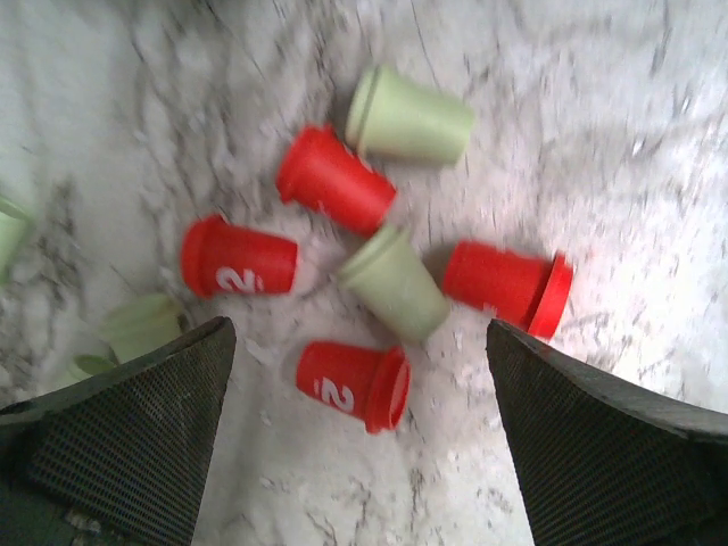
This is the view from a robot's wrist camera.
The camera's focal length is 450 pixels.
In camera coordinates, pixel (613, 435) has a depth of 74 millimetres.
Relative to the camera, pixel (36, 284) sits at a depth of 234 millimetres.
The picture puts pixel (542, 166) at a depth of 181 millimetres.
The camera sees pixel (673, 87) at a depth of 169 millimetres.
The estimated depth of pixel (307, 138) from the camera is 168 millimetres.
Pixel (308, 418) is at a depth of 213 millimetres.
Going straight from pixel (673, 87) to pixel (307, 138) covers 142 millimetres.
